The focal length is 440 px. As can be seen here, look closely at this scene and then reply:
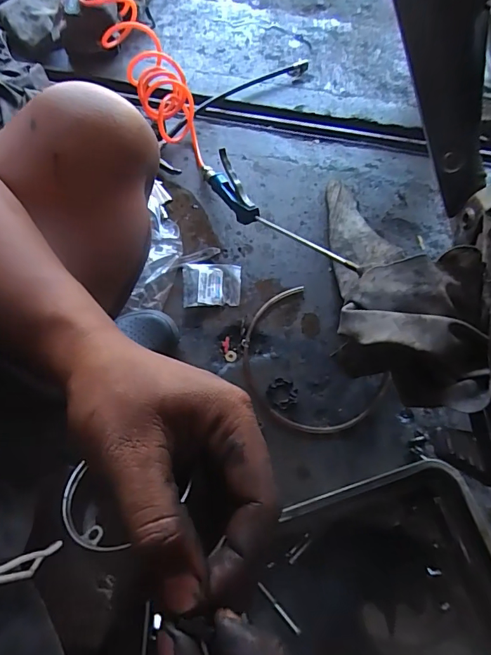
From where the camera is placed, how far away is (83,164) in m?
0.290

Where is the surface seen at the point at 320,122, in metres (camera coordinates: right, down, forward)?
(0.145, -0.403, 0.832)

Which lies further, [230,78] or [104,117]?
[230,78]

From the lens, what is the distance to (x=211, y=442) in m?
0.191

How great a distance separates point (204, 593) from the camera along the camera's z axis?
0.552 ft

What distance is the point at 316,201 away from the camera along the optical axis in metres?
0.770

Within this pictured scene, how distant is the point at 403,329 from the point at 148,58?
64.8 centimetres

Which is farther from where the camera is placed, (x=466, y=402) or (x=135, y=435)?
(x=466, y=402)

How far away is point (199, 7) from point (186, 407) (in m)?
1.011

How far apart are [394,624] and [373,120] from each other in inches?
32.03

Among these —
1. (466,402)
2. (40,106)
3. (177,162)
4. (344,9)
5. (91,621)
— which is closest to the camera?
(40,106)

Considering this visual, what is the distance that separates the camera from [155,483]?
6.76 inches

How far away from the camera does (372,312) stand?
0.376m

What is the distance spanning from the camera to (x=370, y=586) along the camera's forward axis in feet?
2.015

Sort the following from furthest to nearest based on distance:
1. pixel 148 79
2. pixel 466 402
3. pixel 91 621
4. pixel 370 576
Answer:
1. pixel 148 79
2. pixel 370 576
3. pixel 91 621
4. pixel 466 402

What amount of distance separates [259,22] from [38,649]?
1.079 metres

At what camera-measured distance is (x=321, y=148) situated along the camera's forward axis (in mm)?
813

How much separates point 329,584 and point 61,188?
58.2 centimetres

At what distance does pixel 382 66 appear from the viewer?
2.919 feet

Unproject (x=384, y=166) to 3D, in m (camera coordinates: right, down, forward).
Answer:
(0.256, -0.302, 0.809)

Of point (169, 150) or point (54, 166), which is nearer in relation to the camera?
point (54, 166)

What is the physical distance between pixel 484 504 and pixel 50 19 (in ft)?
3.585

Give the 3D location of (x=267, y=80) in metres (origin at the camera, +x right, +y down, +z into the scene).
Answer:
(0.043, -0.493, 0.834)
